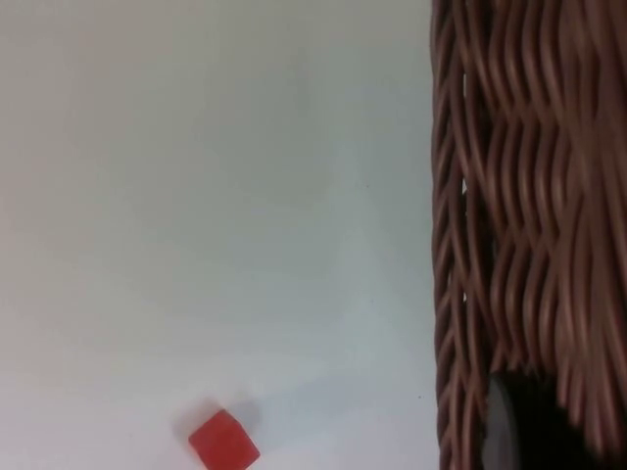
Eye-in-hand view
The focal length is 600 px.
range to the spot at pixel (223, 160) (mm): 388
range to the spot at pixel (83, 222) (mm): 353
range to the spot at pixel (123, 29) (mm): 365
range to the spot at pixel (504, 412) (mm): 122
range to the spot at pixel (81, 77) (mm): 354
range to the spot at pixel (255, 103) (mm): 397
